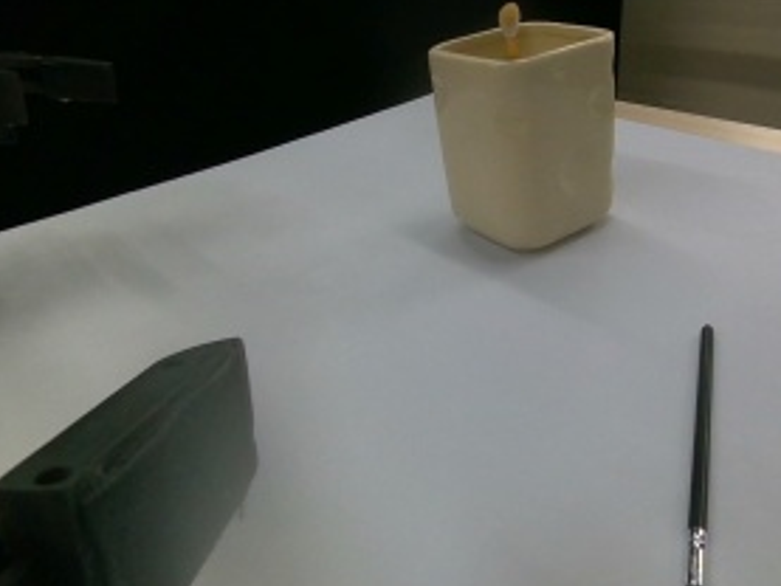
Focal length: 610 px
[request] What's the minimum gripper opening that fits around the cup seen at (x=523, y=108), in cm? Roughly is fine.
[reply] 10cm
